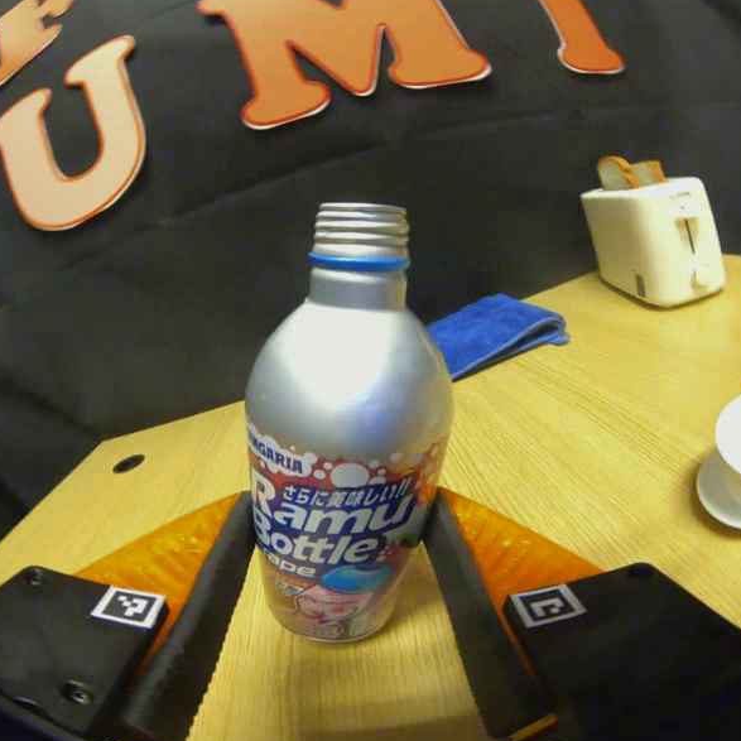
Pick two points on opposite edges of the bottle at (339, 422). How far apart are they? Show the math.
Physical size ≈ 5.3 cm
Edges: (248, 422), (450, 422)
Size in pixels = 450 − 248 = 202 px
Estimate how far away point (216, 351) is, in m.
0.542
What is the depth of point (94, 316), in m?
0.510
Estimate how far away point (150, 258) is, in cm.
48.6
